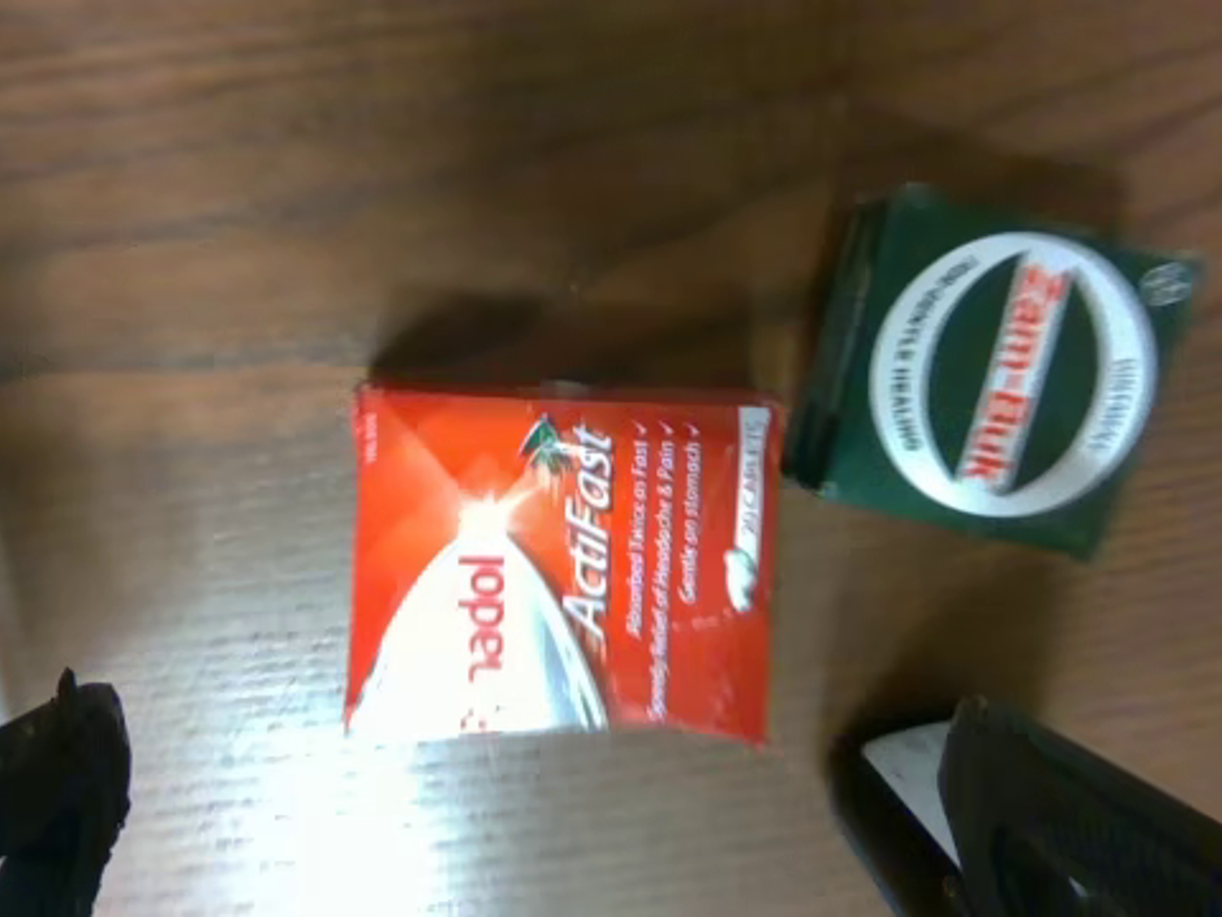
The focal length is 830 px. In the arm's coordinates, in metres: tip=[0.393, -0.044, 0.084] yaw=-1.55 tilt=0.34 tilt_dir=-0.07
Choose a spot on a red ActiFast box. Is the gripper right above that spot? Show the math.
Red ActiFast box: pixel (571, 513)
Going straight down, the gripper lands at: (522, 604)
Error right in the picture ≈ 0.009 m
Error up in the picture ≈ 0.018 m
Picture right, in the arm's axes = (cos(yaw), sin(yaw)) = (cos(-1.55), sin(-1.55)) = (0.021, -1.000)
Picture up, in the arm's axes = (-sin(yaw), cos(yaw)) = (1.000, 0.021)
Move = error right × picture right + error up × picture up = 0.009 × (0.021, -1.000) + 0.018 × (1.000, 0.021) = (0.018, -0.009) m
New position = tip + move = (0.393, -0.044) + (0.018, -0.009) = (0.411, -0.053) m
Length of the move = √(0.018² + (-0.009)²) = 0.02012 m
Lined up (within 0.02 m)? 0.02012 ≥ 0.02, so no
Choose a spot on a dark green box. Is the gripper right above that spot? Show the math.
Dark green box: pixel (1006, 319)
Going straight down, the gripper lands at: (522, 604)
Error right in the picture ≈ 0.093 m
Error up in the picture ≈ 0.055 m
Picture right, in the arm's axes = (cos(yaw), sin(yaw)) = (cos(-1.55), sin(-1.55)) = (0.021, -1.000)
Picture up, in the arm's axes = (-sin(yaw), cos(yaw)) = (1.000, 0.021)
Move = error right × picture right + error up × picture up = 0.093 × (0.021, -1.000) + 0.055 × (1.000, 0.021) = (0.057, -0.092) m
New position = tip + move = (0.393, -0.044) + (0.057, -0.092) = (0.450, -0.136) m
Length of the move = √(0.057² + (-0.092)²) = 0.108 m
Lined up (within 0.02 m)? 0.108 ≥ 0.02, so no
